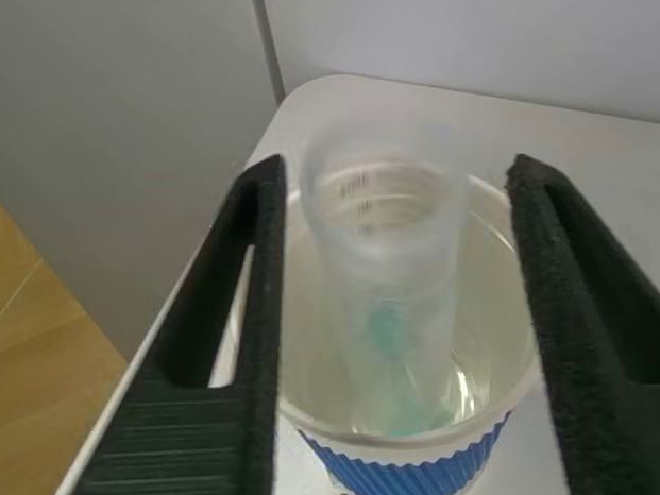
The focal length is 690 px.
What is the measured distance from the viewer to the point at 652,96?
296 mm

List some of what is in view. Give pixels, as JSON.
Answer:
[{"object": "drained test tube", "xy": [390, 286]}]

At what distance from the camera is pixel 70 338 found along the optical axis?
119.1 centimetres

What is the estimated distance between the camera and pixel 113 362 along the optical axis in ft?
3.77

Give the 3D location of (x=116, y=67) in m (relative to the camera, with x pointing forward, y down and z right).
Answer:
(0.443, -0.118, -0.140)

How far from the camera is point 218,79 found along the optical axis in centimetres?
40.2

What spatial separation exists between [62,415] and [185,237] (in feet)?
2.11

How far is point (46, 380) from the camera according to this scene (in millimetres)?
1155

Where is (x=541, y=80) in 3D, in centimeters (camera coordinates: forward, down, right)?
(31.4, -7.8, 9.9)

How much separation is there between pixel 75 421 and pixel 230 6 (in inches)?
36.28

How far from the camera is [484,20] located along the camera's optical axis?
0.30m

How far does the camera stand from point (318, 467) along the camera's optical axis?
0.821 feet

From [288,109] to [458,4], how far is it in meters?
0.10

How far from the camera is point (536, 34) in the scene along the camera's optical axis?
0.29m

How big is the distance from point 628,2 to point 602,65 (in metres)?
0.03

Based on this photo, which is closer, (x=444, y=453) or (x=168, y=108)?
(x=444, y=453)

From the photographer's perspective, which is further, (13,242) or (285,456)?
(13,242)

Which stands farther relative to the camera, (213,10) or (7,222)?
(7,222)
